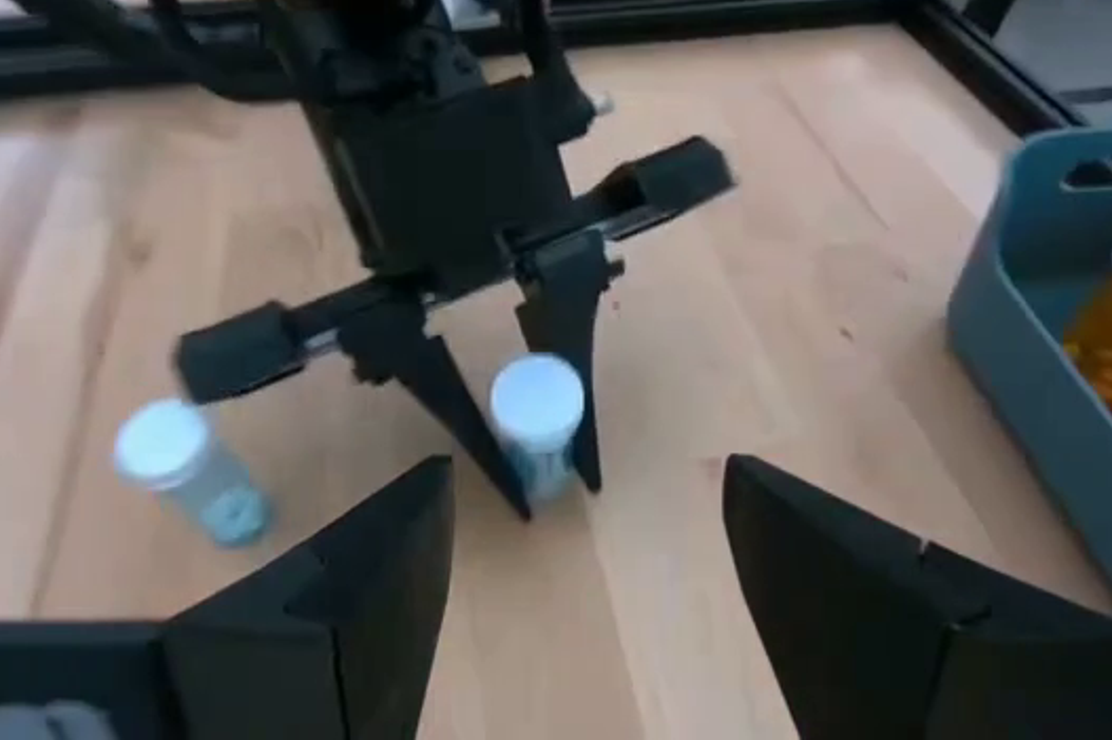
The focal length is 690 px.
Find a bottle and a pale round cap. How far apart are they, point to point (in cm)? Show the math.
Bottle: at (174, 458), depth ≈ 19.1 cm
Pale round cap: at (534, 388), depth ≈ 19.5 cm
Gap across the image ≈ 10.3 cm
Depth gap = 19.5 - 19.1 = 0.4 cm
Total distance = sqrt(gap across the image^2 + depth gap^2) = sqrt(10.3^2 + 0.4^2) = 10.3 cm
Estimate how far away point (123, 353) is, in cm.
29.2
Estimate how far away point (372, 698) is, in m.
0.068
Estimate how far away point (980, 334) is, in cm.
27.2
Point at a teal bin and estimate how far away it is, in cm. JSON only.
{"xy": [1056, 226], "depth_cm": 28.3}
